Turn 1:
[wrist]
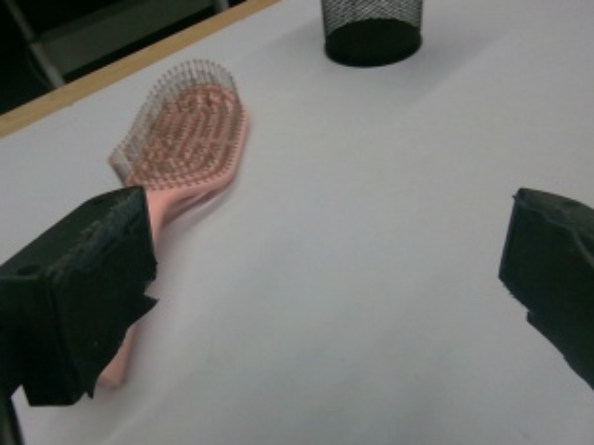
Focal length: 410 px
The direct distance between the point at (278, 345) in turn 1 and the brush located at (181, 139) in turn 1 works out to 16.2 cm.
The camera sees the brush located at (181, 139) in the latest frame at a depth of 27.6 cm.
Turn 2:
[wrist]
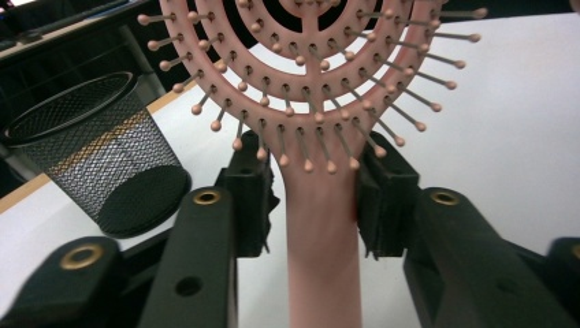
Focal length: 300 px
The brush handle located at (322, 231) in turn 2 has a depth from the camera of 9.3 cm.
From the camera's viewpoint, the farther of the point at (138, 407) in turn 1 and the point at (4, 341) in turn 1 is the point at (138, 407) in turn 1.
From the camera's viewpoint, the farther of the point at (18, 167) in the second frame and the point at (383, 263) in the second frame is the point at (18, 167) in the second frame.
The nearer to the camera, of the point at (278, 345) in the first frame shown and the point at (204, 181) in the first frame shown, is the point at (278, 345) in the first frame shown.
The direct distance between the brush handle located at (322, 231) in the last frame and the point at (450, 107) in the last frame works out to 21.9 cm.
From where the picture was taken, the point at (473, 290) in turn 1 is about 18.0 cm away.
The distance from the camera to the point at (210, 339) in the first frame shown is 18.2 cm.
